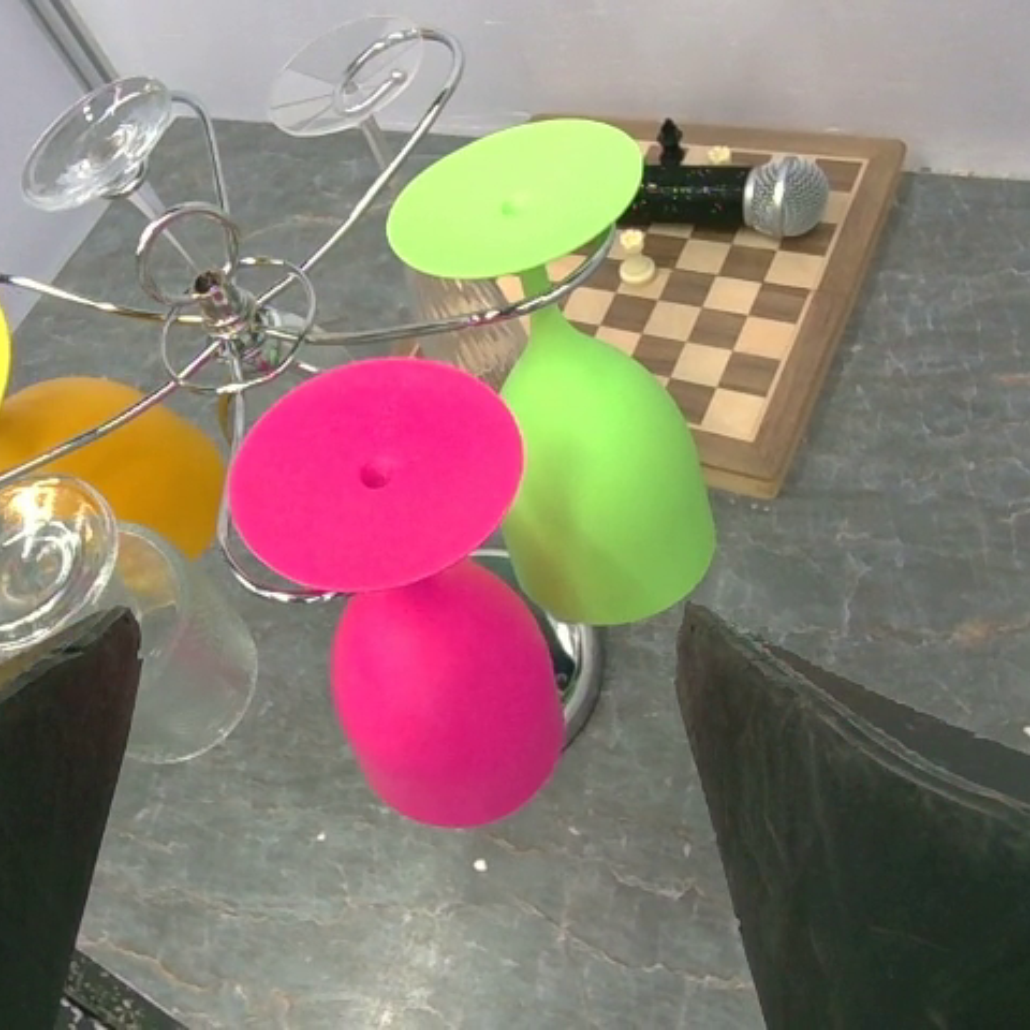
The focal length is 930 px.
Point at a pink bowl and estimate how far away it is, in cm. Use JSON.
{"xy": [445, 674], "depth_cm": 28.2}
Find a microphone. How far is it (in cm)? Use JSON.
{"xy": [767, 198], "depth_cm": 59.2}
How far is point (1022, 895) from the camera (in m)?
0.065
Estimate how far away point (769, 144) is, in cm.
67.3
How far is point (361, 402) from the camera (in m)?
0.251
